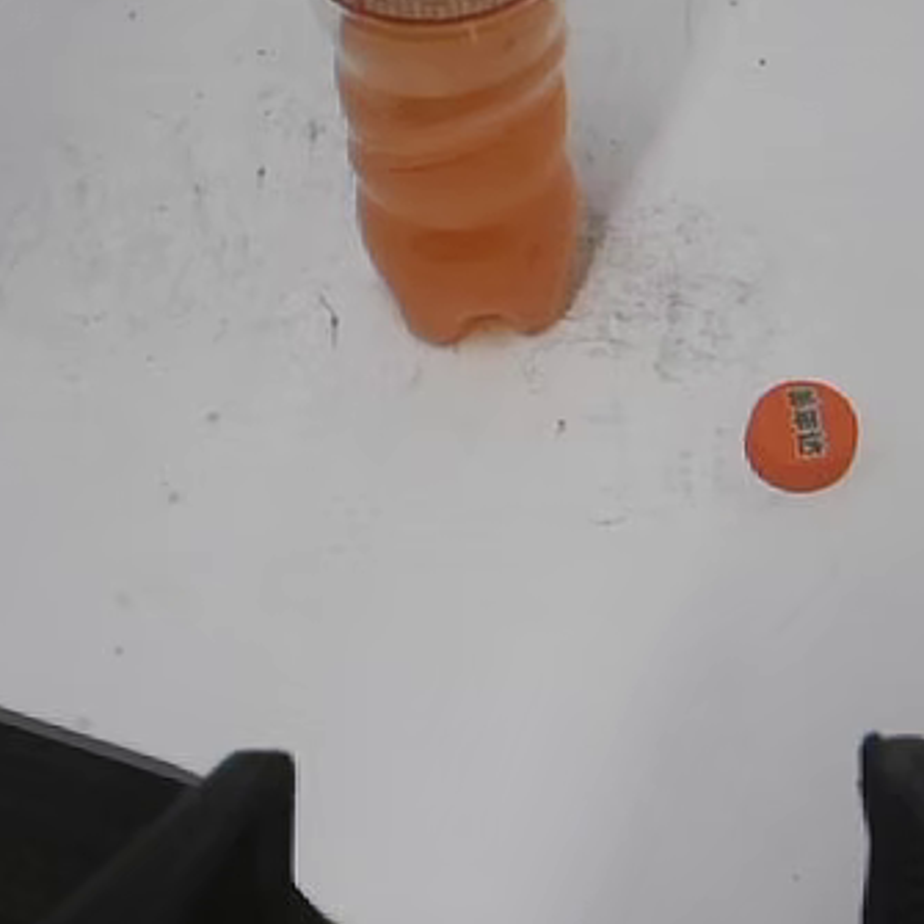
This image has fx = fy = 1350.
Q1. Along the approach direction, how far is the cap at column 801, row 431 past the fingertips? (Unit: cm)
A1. It's 23.2 cm.

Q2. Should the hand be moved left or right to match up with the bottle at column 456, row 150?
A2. Should be left.

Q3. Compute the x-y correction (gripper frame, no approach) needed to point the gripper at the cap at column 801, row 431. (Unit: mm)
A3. The sideways and vertical offset from the gripper's axis to the cap at column 801, row 431 is 61 mm to the right and 40 mm down.

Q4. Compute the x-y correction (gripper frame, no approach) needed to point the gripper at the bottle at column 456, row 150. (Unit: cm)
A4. Move 2.4 cm to the left and 3.1 cm up.

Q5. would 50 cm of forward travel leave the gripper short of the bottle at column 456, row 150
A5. Nope

